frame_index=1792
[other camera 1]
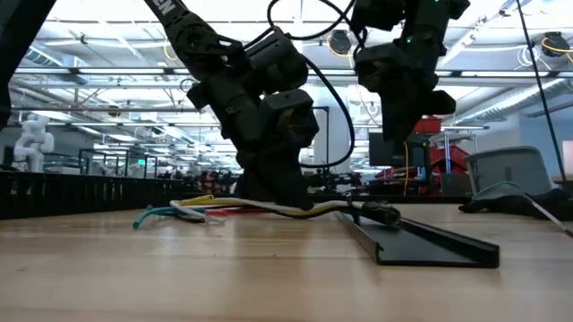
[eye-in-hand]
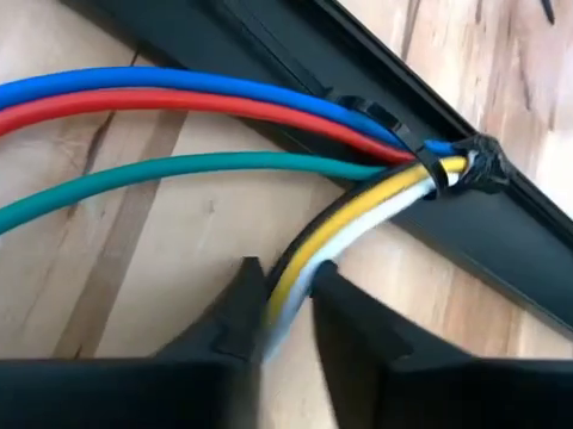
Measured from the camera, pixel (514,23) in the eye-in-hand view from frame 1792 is 7.3 in away.
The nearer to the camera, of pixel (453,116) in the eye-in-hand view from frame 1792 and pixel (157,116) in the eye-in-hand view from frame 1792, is pixel (157,116) in the eye-in-hand view from frame 1792.
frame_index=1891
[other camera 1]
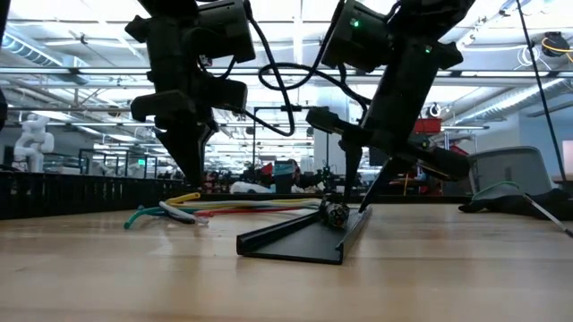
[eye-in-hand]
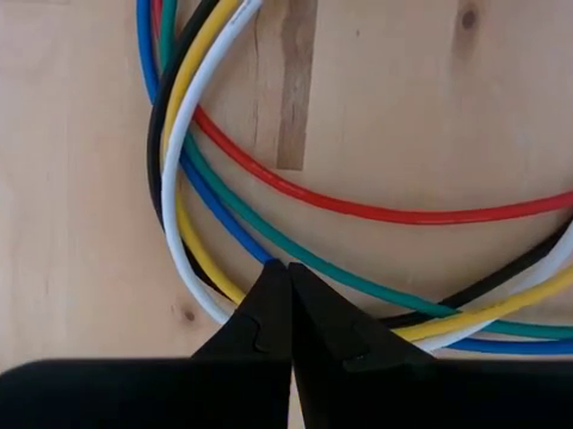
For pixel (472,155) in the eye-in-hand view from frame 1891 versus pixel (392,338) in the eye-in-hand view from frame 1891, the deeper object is pixel (472,155) in the eye-in-hand view from frame 1891.
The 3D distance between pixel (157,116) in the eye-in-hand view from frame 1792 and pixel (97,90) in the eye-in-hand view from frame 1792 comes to 0.6 in.
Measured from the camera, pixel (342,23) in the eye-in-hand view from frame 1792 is 4.6 in away.
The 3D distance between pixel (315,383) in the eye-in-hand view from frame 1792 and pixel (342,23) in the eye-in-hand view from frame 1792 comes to 4.1 in.
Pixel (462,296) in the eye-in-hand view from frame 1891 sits 5.6 in from the camera.
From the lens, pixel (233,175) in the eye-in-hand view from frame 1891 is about 5.5 in away.
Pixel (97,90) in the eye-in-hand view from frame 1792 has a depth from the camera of 3.0 in.
